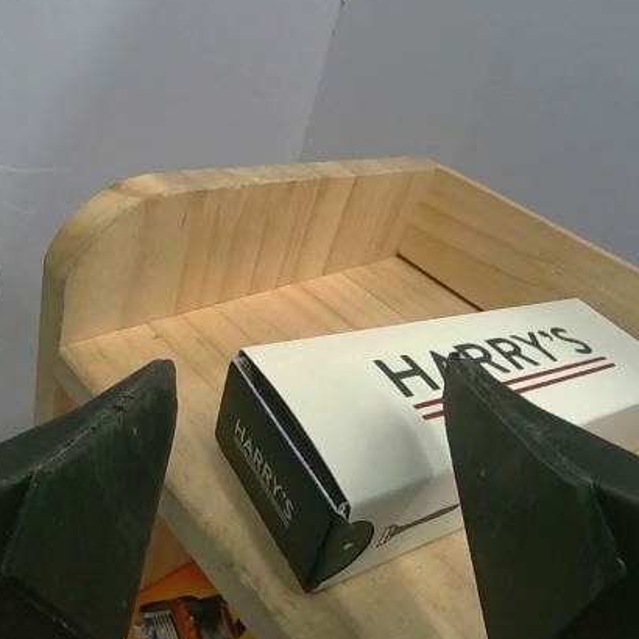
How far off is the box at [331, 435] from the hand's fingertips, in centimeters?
1.6 cm

